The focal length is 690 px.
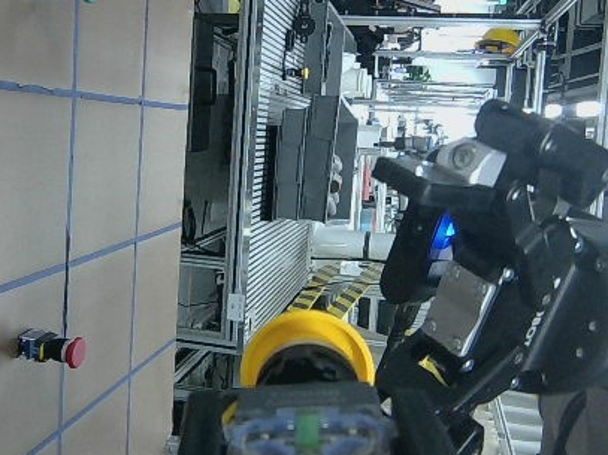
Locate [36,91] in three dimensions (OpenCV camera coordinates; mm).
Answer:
(-333, -169, 833)

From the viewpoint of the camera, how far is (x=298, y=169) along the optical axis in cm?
219.1

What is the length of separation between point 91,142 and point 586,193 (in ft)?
2.756

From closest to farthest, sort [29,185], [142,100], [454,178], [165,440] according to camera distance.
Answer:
[454,178], [29,185], [142,100], [165,440]

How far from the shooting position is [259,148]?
2058 millimetres

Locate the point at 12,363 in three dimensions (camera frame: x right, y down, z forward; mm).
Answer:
(-364, 170, 854)

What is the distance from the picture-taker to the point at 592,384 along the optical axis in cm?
29.7

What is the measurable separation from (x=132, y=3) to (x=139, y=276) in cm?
47.5

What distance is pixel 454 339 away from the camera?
0.270 metres

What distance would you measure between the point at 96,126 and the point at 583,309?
0.845 metres

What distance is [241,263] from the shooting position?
1.984 m

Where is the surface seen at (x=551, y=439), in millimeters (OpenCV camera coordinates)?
(151, 130, 448)

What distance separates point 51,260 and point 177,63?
0.542 meters

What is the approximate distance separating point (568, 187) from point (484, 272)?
0.045 meters

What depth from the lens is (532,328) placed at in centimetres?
28.5

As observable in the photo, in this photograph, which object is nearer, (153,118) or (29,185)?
(29,185)

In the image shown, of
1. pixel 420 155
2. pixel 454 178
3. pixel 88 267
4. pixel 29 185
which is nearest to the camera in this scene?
pixel 454 178

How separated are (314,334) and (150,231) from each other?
3.600 ft

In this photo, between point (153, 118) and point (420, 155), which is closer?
point (420, 155)

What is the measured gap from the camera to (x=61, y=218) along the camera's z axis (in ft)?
3.056

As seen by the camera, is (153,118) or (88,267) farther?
(153,118)

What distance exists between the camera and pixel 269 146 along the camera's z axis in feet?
7.138

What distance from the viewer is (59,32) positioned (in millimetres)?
868
